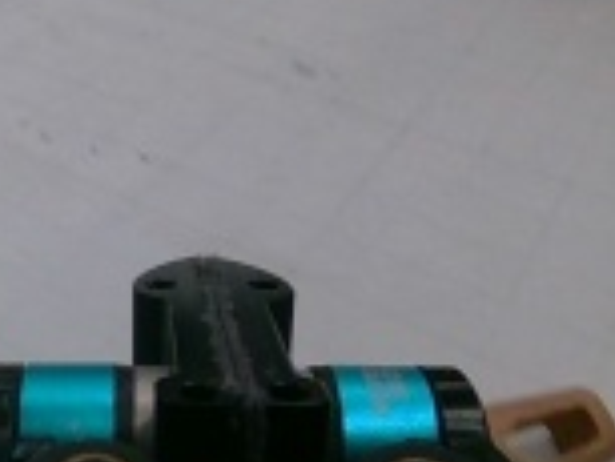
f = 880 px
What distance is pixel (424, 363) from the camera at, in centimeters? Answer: It's about 20.7 cm away.
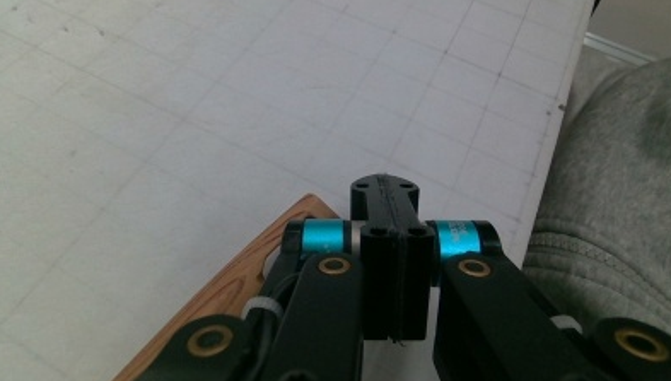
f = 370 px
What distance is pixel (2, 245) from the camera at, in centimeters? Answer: It's about 11.1 cm away.
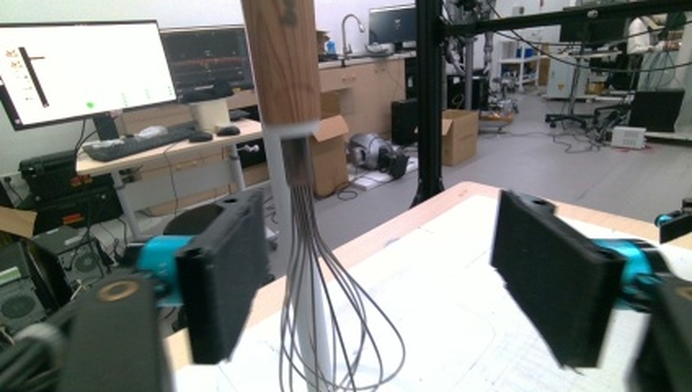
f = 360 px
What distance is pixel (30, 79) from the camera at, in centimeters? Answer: It's about 134.4 cm away.
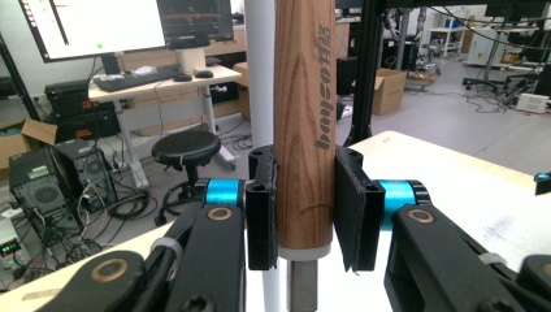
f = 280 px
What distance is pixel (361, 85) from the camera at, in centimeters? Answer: It's about 150.8 cm away.
